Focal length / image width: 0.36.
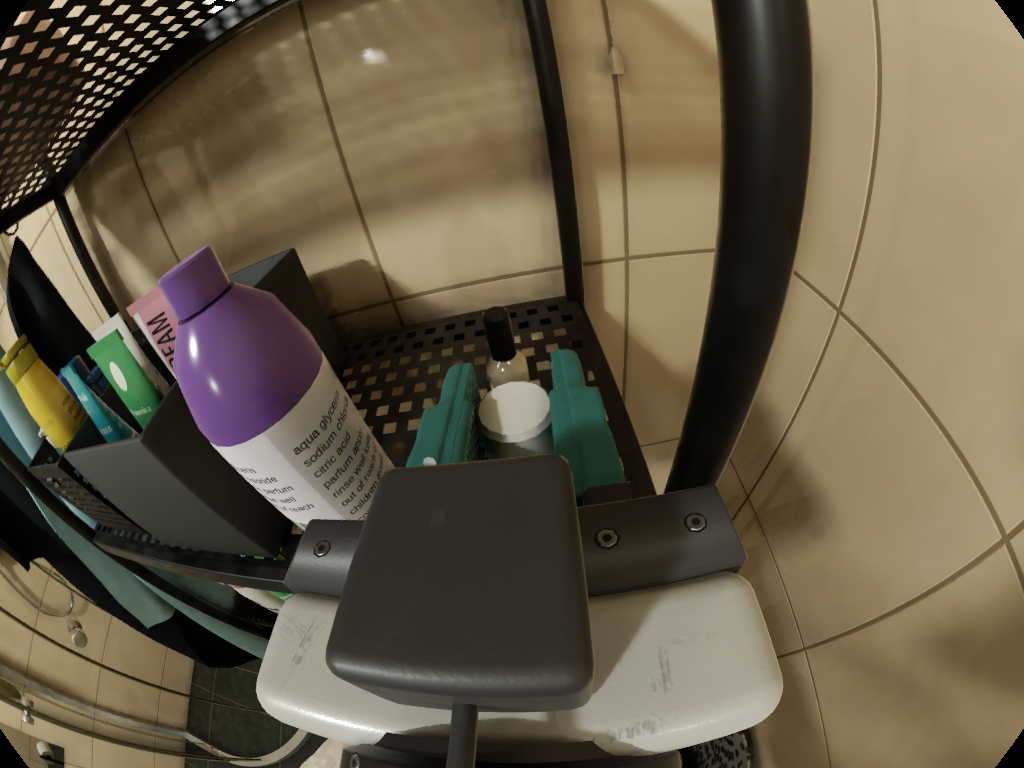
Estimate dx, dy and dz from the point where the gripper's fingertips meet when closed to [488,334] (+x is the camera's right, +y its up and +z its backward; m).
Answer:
(-0.016, 0.030, -0.068)

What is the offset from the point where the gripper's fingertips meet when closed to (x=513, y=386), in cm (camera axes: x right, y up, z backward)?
(-0.1, -0.1, 1.3)

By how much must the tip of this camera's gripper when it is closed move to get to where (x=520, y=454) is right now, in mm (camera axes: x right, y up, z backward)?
(1, -25, 26)

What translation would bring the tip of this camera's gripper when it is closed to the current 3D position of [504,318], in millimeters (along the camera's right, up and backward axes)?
(-6, 39, -60)

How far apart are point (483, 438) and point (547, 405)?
0.087 feet

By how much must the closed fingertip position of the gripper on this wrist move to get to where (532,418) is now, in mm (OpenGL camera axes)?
(6, -12, 27)

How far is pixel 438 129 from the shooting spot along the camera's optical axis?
0.861 feet

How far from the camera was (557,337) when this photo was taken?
0.309m

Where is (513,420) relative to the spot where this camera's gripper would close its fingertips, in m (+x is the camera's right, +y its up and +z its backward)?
(-0.001, -0.013, 0.026)

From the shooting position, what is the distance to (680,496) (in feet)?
0.224

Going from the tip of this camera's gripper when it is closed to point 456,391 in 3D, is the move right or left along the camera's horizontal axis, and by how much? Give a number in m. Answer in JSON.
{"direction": "left", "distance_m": 0.022}

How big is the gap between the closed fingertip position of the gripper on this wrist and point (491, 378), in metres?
0.086

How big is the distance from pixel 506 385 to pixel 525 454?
0.029 meters

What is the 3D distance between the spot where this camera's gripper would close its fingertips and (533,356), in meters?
0.140

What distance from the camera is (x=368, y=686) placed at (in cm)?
3.1

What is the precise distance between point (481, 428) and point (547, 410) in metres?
0.025

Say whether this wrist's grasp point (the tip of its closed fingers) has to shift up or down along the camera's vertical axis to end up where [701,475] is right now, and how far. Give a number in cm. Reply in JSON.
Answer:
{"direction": "down", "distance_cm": 3.0}

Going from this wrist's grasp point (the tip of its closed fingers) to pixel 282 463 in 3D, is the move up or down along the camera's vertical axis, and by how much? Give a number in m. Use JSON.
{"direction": "down", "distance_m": 0.026}

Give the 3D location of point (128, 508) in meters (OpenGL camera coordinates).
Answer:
(-0.285, -0.093, -0.159)

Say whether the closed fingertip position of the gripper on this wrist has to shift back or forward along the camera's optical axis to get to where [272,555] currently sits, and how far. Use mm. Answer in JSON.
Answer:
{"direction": "forward", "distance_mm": 29}
